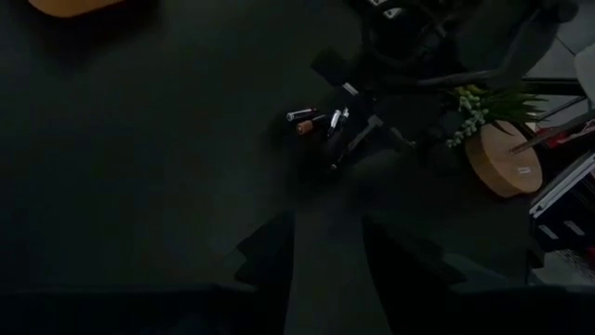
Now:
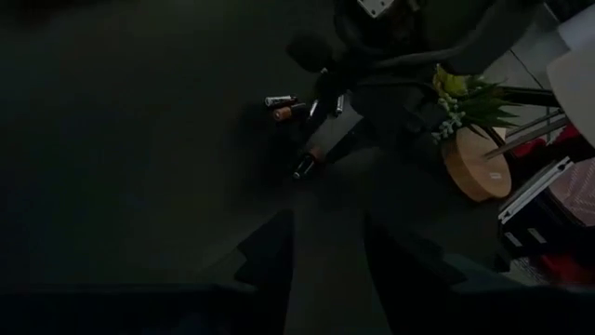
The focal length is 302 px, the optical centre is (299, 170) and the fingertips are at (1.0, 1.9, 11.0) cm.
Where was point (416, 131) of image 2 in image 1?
[437, 137]
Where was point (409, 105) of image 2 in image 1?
[430, 114]
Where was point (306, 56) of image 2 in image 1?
[330, 70]
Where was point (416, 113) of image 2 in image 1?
[437, 121]
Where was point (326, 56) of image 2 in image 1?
[350, 69]
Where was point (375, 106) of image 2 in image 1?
[396, 114]
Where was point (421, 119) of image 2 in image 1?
[442, 126]
